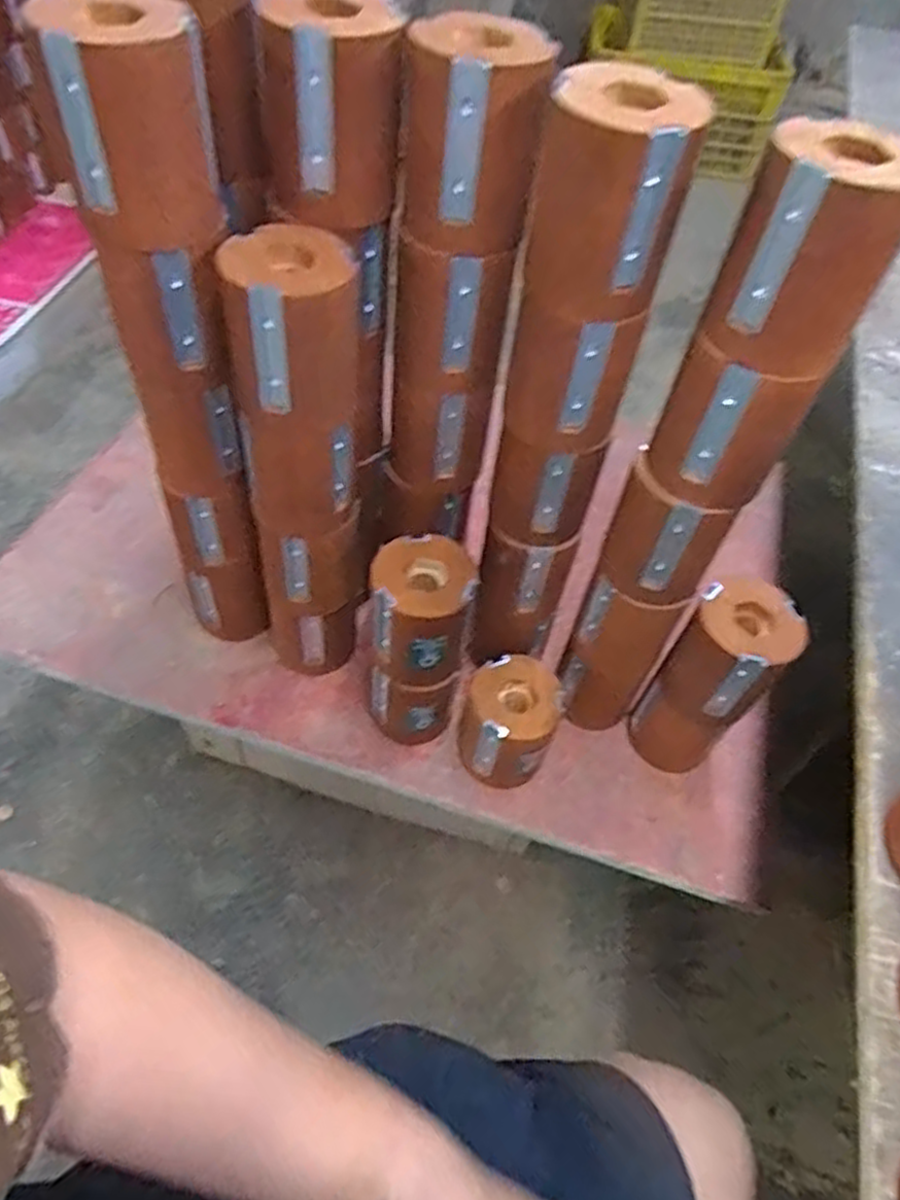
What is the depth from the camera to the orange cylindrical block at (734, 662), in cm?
59.2
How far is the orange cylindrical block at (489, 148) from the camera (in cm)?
43.0
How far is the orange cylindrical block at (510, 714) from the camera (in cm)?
64.3
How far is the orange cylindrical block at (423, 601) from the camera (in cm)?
58.9
